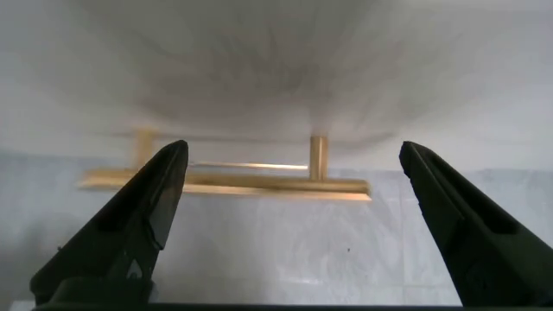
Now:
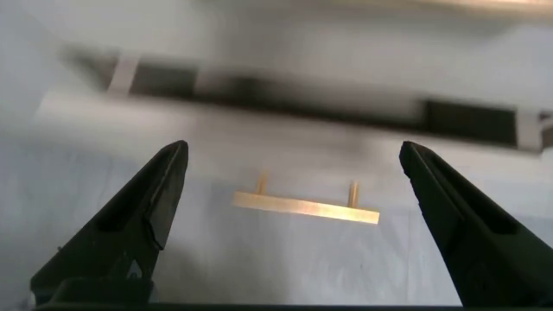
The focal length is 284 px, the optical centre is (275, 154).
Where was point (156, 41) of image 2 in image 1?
out of view
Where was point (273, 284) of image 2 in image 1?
[245, 280]
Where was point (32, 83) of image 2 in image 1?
out of view
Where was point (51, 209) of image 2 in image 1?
out of view
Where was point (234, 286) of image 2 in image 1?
[198, 287]
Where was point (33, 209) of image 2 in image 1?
out of view
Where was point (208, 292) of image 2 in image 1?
[167, 298]
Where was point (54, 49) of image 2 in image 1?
out of view
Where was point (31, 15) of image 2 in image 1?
out of view
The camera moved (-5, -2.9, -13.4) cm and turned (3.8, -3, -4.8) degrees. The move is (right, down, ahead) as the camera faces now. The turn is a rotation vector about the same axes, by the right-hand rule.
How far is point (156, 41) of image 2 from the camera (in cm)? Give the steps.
In image 1: out of view, so can't triangulate
Depth by eye ~ 17.7 cm
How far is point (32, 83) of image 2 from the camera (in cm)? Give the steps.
In image 1: out of view, so can't triangulate
Depth by eye ~ 25.6 cm
